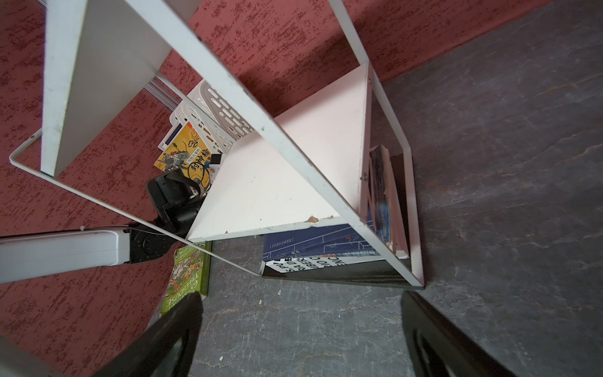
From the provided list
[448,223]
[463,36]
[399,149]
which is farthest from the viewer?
[463,36]

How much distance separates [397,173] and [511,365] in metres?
0.236

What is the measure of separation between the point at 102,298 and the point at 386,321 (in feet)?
2.573

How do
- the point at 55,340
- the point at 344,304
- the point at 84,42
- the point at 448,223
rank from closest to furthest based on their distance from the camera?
1. the point at 84,42
2. the point at 448,223
3. the point at 344,304
4. the point at 55,340

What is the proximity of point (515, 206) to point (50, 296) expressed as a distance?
97.0cm

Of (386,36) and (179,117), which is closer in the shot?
(386,36)

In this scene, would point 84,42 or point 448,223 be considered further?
point 448,223

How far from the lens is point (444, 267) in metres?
0.249

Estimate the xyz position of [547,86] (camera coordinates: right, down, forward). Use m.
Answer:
(0.331, -0.121, 0.279)

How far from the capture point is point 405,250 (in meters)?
0.266

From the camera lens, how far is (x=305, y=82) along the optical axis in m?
0.613

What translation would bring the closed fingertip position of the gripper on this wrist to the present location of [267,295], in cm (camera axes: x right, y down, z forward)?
(-5.8, 14.4, 30.5)

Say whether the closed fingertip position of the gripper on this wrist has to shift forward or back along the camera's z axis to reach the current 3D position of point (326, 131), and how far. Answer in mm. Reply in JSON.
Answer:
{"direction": "forward", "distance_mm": 139}

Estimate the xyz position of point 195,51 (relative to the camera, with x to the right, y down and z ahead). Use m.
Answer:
(-0.039, -0.047, 0.080)

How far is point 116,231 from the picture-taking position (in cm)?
35.3

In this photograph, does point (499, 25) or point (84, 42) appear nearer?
point (84, 42)

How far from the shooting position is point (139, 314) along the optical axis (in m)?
0.676

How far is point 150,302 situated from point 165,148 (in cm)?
47.7

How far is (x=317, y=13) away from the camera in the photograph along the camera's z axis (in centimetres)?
47.1

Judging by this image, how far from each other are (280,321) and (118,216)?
0.637m

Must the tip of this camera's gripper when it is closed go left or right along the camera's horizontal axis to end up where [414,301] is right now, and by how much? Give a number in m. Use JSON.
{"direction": "right", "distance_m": 0.047}

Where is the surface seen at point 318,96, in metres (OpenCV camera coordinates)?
(0.029, -0.114, 0.295)

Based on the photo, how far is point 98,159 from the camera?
2.143 feet

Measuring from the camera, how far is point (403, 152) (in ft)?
1.175

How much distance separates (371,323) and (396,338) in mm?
32

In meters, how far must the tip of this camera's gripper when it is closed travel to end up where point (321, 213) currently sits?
0.085

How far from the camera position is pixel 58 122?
0.470 feet
